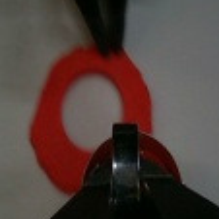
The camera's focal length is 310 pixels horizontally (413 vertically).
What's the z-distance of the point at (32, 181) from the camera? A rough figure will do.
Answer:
10 inches
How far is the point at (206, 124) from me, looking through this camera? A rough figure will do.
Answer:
10 inches
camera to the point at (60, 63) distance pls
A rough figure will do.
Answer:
11 inches
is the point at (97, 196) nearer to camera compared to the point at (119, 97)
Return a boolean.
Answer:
True
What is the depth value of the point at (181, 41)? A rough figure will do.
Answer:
11 inches
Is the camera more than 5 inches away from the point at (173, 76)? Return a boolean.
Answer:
True
